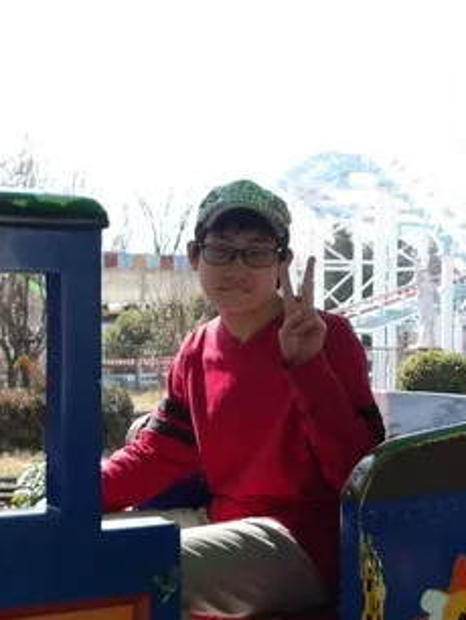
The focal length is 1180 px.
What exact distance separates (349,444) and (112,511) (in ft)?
2.26

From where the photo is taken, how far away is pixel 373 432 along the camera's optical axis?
8.19 ft

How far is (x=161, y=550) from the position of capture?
6.12ft

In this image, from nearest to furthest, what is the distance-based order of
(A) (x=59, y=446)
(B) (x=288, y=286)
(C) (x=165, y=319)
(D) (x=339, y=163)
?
(A) (x=59, y=446) < (B) (x=288, y=286) < (C) (x=165, y=319) < (D) (x=339, y=163)

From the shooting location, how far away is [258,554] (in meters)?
2.35

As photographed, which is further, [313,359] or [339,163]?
[339,163]

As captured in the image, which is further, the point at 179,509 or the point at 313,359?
the point at 179,509

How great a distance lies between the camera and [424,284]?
2341cm

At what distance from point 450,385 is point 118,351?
583 cm

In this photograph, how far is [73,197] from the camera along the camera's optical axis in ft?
5.86

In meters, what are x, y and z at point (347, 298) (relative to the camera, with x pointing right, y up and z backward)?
(2.51, 0.23, -26.12)

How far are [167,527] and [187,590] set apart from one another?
1.49 ft

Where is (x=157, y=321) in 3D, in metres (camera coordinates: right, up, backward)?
(-1.13, -0.17, -17.56)

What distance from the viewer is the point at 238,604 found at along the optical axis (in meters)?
2.33

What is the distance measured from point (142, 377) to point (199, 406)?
14628 mm

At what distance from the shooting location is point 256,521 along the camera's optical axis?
7.97 ft

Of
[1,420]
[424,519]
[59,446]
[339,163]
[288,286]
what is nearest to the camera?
[59,446]

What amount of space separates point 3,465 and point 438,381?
4.90 meters

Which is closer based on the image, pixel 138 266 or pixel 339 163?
pixel 138 266

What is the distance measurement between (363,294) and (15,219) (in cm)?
2432

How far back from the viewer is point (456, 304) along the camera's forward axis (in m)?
24.0

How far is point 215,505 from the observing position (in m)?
2.72

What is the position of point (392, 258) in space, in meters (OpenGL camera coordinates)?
(3.44, 1.10, -25.90)
